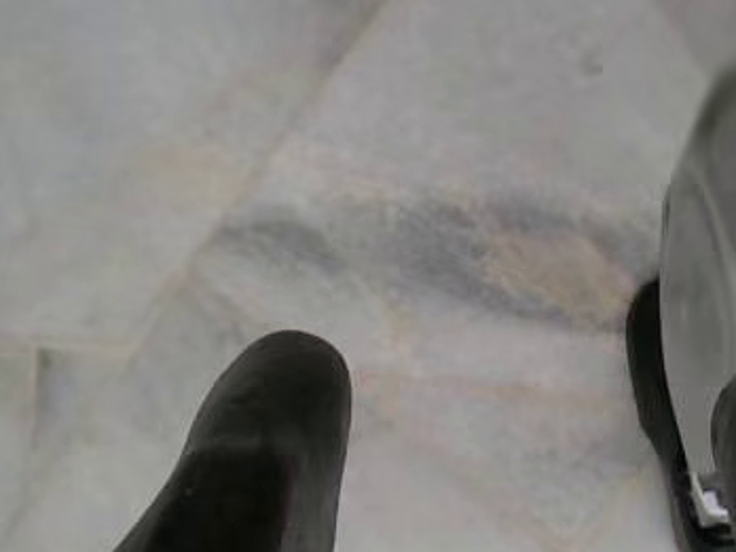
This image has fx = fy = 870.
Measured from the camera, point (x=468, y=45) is 57.0 centimetres away.
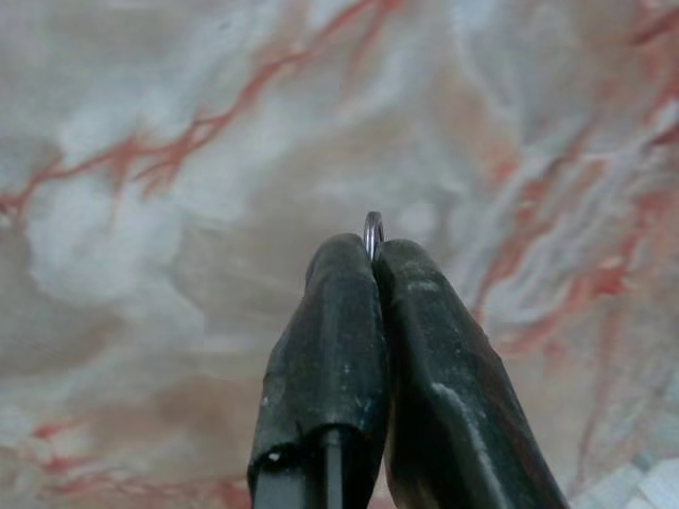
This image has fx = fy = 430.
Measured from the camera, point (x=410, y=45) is 18.8 centimetres away.
